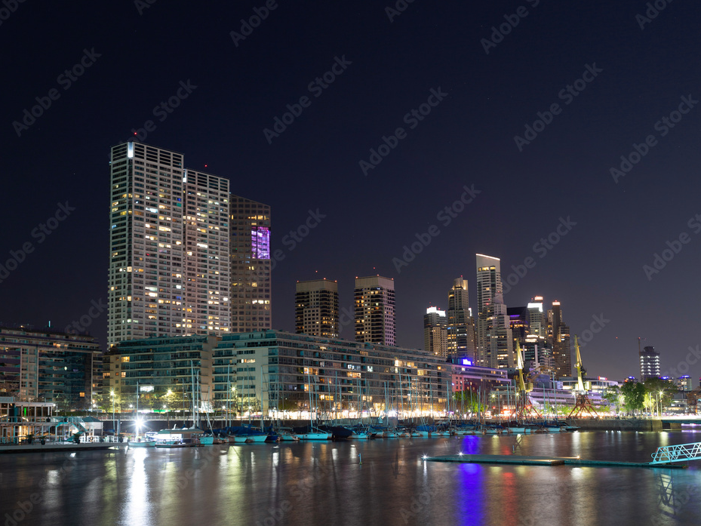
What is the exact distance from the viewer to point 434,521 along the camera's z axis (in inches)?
1811

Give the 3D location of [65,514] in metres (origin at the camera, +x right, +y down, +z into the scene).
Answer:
(-19.85, 17.48, 51.11)

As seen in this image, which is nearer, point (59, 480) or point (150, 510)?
point (150, 510)

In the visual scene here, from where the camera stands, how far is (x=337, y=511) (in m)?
50.4

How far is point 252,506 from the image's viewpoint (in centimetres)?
5319

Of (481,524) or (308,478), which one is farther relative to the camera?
(308,478)

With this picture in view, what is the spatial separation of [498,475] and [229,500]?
29.1 metres

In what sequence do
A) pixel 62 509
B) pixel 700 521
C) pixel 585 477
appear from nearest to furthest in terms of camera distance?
pixel 700 521
pixel 62 509
pixel 585 477

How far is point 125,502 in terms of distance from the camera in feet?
184

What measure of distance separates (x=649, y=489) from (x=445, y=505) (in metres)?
18.9

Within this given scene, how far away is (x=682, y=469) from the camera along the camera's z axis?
7655cm

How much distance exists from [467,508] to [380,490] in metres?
12.2

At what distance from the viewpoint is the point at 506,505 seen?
51.8 meters

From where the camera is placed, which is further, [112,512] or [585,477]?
[585,477]

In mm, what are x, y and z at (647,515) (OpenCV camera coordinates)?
(19019, 16208, 47085)

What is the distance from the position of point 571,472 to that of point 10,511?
5135cm

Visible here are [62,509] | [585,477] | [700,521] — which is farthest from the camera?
[585,477]

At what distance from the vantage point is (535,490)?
59.4 metres

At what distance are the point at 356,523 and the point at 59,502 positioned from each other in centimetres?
2573

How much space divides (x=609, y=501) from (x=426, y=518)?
1523 centimetres

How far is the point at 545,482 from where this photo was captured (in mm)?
65055

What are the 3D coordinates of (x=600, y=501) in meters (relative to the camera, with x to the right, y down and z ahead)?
(18.20, 17.37, 53.49)

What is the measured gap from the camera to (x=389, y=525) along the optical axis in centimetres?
4459
